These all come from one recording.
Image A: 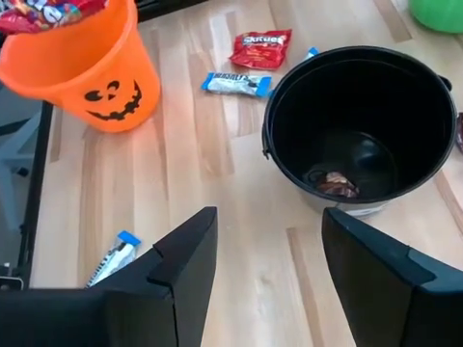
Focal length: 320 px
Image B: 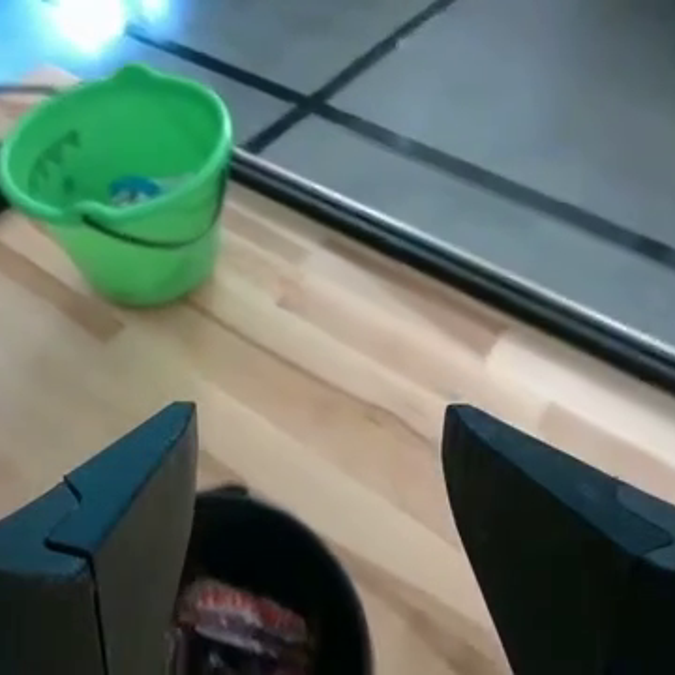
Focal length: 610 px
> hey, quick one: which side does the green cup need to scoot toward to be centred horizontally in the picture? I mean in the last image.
right
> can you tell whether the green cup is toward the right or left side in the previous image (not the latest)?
right
